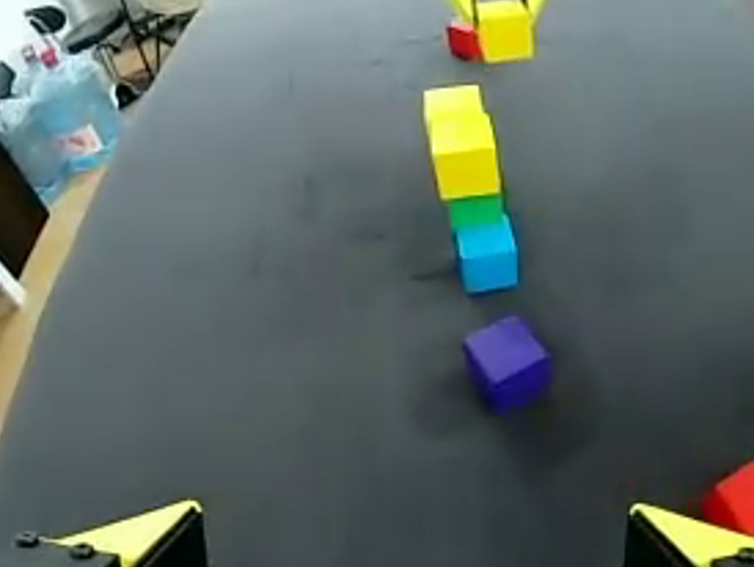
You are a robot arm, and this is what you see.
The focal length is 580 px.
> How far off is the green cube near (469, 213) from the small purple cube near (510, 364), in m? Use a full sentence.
The distance separating the small purple cube near (510, 364) and the green cube near (469, 213) is roughly 0.090m.
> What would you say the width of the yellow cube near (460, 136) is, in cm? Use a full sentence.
From the image, the width of the yellow cube near (460, 136) is estimated at 3.2cm.
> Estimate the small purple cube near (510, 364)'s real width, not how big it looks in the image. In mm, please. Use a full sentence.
The width across the small purple cube near (510, 364) works out to 35mm.
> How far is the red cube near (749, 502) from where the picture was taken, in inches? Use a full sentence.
The red cube near (749, 502) has a depth from the camera of 8.0in.
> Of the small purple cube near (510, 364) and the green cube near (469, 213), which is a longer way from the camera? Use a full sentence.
In terms of distance to the camera, between the small purple cube near (510, 364) and the green cube near (469, 213) the larger belongs to the green cube.
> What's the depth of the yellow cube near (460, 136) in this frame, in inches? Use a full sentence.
From the lens, the yellow cube near (460, 136) is about 11.0in away.
